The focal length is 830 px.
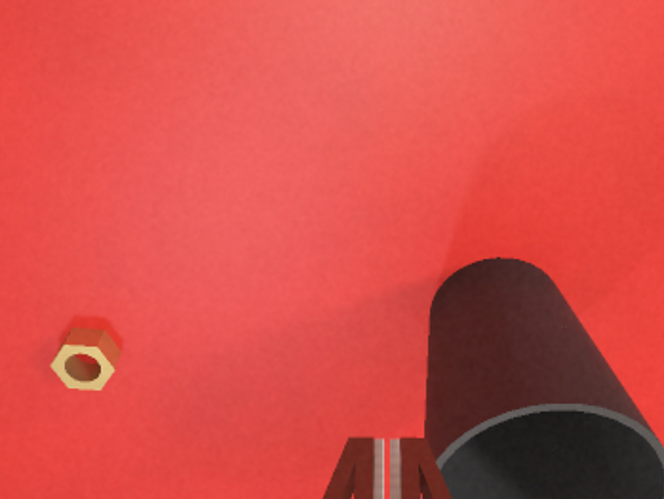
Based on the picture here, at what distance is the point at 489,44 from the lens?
324 millimetres

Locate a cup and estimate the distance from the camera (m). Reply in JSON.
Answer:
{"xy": [539, 463], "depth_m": 0.353}

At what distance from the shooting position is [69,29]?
323 millimetres

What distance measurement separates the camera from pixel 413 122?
341mm

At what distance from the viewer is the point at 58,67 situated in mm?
331

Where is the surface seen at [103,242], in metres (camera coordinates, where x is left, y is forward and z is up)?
(0.101, 0.372, 0.003)

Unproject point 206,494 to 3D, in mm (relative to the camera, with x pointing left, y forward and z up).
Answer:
(67, 452, -131)

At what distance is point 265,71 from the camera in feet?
1.084

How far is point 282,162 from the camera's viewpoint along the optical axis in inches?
13.82

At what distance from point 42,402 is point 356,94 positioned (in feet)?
0.735

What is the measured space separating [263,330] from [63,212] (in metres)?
0.105

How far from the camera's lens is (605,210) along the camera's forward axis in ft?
1.185

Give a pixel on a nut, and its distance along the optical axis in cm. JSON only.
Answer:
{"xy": [82, 370], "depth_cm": 40.2}

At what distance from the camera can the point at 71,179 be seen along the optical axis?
0.356 meters
